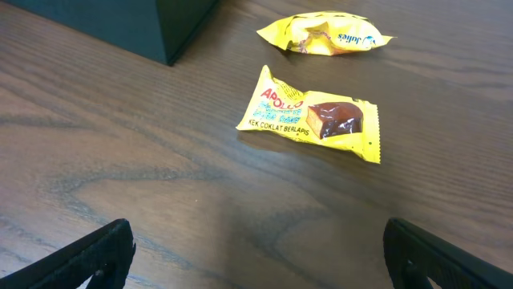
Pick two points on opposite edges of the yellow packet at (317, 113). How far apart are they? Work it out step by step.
Physical size ≈ 10.2 cm
Edge pixels: (252, 97), (378, 128)
Size in the image = √((378 - 252)² + (128 - 97)²) = 130 px
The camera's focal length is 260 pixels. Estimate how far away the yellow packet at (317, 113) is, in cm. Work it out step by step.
Depth = focal length · physical size / size in the image = 260 · 10.2 / 130 = 20.4 cm
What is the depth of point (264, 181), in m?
0.192
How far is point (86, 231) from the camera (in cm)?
16.0
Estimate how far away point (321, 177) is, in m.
0.200
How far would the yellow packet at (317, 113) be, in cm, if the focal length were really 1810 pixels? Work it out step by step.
Depth = focal length · physical size / size in the image = 1810 · 10.2 / 130 = 142.0 cm
